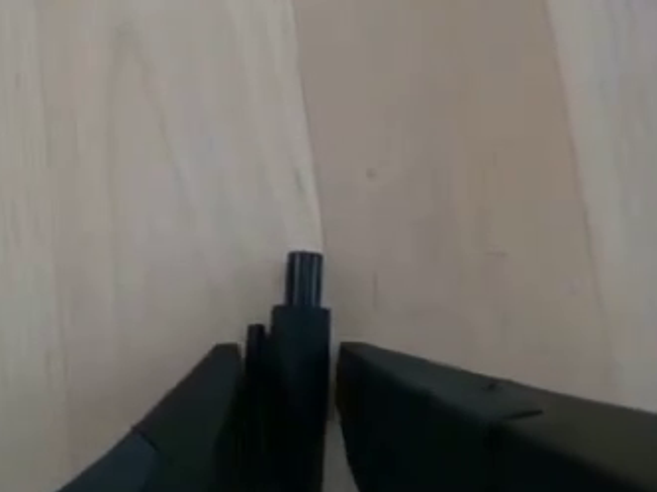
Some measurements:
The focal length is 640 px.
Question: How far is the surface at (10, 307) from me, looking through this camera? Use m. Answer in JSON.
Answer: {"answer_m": 0.102}

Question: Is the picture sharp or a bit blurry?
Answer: The picture is a bit blurry, with soft detail.

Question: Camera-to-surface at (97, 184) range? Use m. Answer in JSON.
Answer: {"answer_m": 0.107}

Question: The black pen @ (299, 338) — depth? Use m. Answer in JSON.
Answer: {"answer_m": 0.101}

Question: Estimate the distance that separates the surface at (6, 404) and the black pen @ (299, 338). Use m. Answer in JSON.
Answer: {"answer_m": 0.050}

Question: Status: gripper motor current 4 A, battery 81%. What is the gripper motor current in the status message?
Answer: 4 A

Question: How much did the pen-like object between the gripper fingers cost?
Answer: I can't tell its price from a photo.

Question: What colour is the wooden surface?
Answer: The wooden surface is a pale beige.

